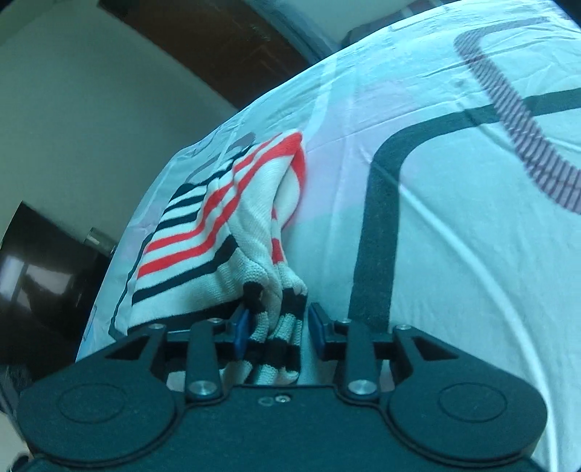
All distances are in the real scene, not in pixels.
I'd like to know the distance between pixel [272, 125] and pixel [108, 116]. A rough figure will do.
The actual distance between pixel [272, 125] and pixel [108, 116] is close to 1725 mm.
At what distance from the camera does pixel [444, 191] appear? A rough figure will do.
From where the picture was taken, pixel [444, 191] is about 139 mm away.
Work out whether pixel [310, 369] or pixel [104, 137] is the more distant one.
Comparing pixel [310, 369] with pixel [104, 137], the object at greater depth is pixel [104, 137].
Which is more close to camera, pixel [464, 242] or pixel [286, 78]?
The nearer to the camera, of pixel [464, 242] and pixel [286, 78], is pixel [464, 242].
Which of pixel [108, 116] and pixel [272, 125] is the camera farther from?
Of pixel [108, 116] and pixel [272, 125], the more remote from the camera is pixel [108, 116].
